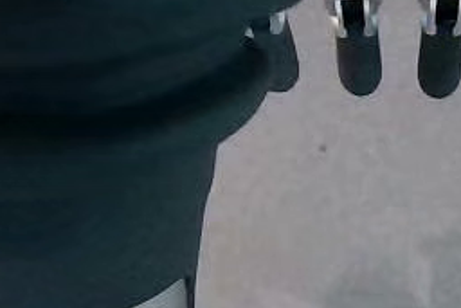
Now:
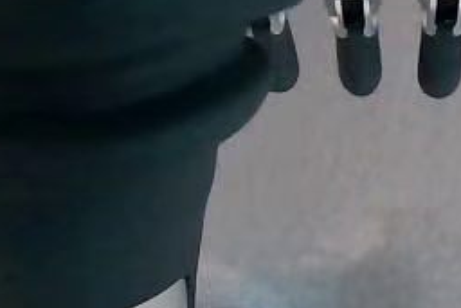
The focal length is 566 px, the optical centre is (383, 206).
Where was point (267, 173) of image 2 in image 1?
[421, 255]
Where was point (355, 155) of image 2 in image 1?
out of view
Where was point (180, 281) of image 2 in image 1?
on the gripper
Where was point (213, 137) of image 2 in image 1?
on the gripper
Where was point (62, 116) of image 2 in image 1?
on the gripper
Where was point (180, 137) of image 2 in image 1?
on the gripper
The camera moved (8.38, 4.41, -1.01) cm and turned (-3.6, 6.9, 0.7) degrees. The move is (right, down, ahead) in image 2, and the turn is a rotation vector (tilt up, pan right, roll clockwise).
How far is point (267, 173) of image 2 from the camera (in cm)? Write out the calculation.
Match in image 1: (421, 255)
Lens distortion: small
With the camera's turn undone = (421, 255) rotated by (3.6, -6.9, -0.7) degrees = (353, 219)
Shift in x = 353 − 267 = 86 px
Pixels from centre = 353 − 383 = -30 px
Depth = (focal length × move right − pixels from centre × move ahead) ÷ shift = (566 × 8.38 − (-30) × (-1.01)) ÷ 86 = (4743.08 − 30.3) ÷ 86 = 4712.78 ÷ 86 = 54.8 cm
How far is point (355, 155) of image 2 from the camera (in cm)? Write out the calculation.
Match in image 1: out of view, so can't triangulate
Estimated depth ≈ 55.6 cm
